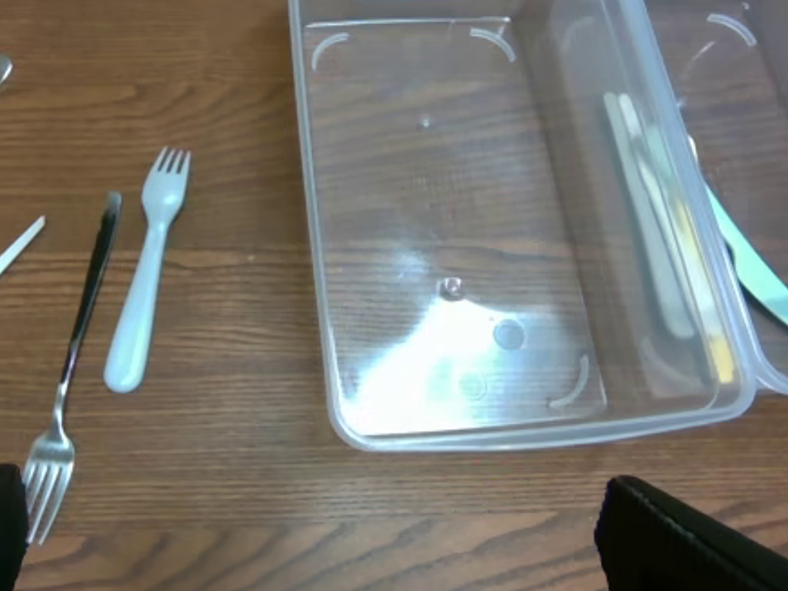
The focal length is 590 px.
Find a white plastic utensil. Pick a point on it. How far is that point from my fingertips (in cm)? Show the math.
Where the fingertips would meet: at (309, 494), depth ≈ 9.5 cm
White plastic utensil: at (162, 196), depth ≈ 36.2 cm
Ahead = object depth - fingertip depth = 36.2 - 9.5 = 26.7 cm
Right of the fingertips ≈ -9.3 cm
Down from the fingertips ≈ -8.9 cm
Distance = sqrt(ahead^2 + right^2 + down^2) = sqrt(26.7^2 + (-9.3)^2 + (-8.9)^2) = 29.6 cm
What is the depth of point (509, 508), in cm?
31.9
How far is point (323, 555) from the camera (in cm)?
30.6
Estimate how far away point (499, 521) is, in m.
0.32
